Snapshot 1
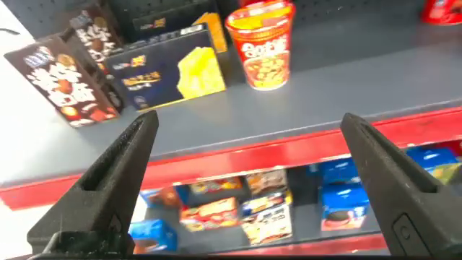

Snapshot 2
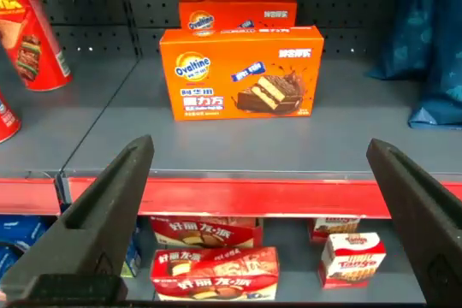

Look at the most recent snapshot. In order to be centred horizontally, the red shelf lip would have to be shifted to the right.
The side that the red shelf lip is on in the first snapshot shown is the right.
